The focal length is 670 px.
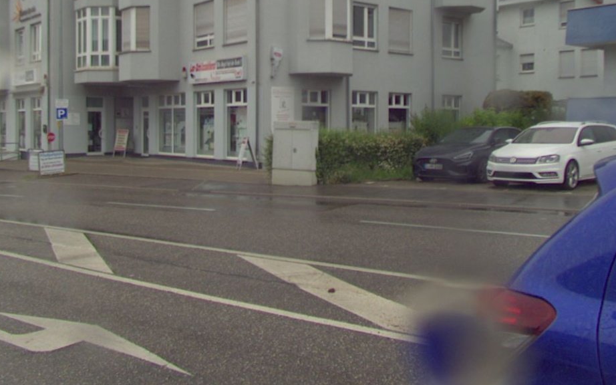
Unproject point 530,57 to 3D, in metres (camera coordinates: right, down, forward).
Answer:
(13.21, -7.87, 40.29)

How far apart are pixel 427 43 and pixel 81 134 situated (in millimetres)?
15179

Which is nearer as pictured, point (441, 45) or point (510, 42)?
point (441, 45)

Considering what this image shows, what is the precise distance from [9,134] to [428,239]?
28.3 metres

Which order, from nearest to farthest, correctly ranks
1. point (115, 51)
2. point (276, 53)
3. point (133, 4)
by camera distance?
point (276, 53)
point (133, 4)
point (115, 51)

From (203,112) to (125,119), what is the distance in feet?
20.4

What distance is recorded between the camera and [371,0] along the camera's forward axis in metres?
24.8

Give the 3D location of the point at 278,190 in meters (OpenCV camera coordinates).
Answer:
(-0.73, -0.06, 16.48)

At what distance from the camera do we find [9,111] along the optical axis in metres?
31.6

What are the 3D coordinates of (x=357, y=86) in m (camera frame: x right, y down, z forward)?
(1.83, -3.82, 24.67)

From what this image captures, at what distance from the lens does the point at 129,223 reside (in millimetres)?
10752

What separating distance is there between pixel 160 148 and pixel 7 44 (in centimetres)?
1076

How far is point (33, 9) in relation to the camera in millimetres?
28510

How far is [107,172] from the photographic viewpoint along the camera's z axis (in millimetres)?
22730

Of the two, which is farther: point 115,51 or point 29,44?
point 29,44

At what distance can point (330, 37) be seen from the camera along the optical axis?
22.0 meters

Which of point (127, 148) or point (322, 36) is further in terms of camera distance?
point (127, 148)

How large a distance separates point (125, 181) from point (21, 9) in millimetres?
15167

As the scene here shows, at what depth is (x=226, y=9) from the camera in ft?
75.8

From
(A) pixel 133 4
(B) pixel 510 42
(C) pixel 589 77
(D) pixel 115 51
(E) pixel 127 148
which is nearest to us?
(A) pixel 133 4

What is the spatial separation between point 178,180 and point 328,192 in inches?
196

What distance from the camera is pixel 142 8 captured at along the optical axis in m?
24.7

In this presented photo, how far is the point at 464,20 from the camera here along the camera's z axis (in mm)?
28786
